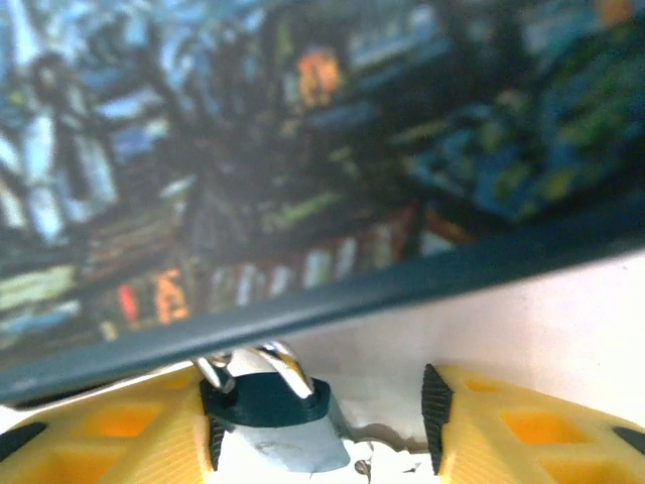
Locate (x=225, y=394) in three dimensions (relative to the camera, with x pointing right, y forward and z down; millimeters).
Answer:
(-19, 80, 31)

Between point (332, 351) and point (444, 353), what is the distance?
2.8cm

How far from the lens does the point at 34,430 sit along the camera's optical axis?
0.062 meters

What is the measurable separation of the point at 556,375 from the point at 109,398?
3.64 inches

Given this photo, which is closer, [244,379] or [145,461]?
[145,461]

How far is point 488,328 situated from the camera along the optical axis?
0.091m

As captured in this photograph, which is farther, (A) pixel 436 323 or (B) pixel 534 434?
(A) pixel 436 323

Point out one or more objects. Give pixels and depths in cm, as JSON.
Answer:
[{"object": "tiny padlock", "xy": [269, 415], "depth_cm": 7.9}]

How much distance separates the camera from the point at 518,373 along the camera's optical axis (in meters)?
0.089

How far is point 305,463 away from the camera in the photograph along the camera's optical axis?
97mm

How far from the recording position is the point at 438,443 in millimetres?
83

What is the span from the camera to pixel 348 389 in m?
0.101

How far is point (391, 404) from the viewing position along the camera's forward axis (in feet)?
0.322

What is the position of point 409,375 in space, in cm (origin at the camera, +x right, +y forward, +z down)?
(2.2, 9.7, 3.3)

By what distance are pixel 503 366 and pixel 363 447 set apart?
0.040 meters

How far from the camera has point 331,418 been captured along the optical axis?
84 millimetres
